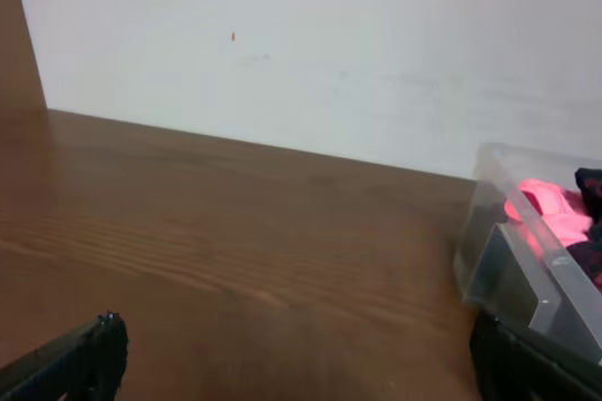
<question>How far do the fingertips need to slide left or right to match up with the container located at (530,260)? Roughly is fine. Don't use digits.</question>
<answer>Right: fifteen centimetres.</answer>
